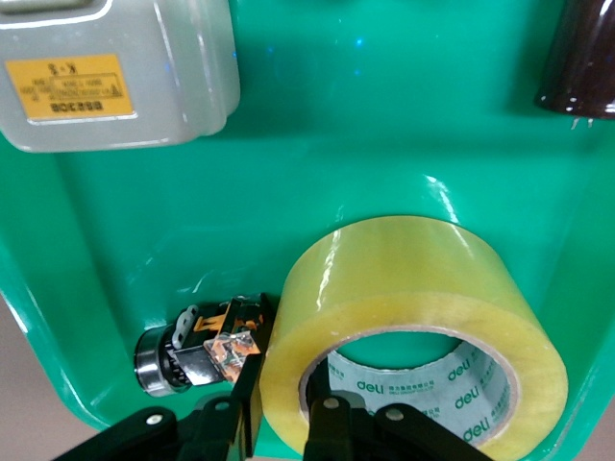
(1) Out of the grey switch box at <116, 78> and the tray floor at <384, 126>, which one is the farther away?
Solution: the tray floor
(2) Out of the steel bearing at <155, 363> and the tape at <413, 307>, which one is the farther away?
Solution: the steel bearing
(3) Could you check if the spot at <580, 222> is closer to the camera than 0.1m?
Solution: no
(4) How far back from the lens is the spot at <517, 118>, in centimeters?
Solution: 12.8cm
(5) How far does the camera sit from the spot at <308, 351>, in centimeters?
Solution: 12.6cm
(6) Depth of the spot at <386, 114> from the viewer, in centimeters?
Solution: 13.3cm
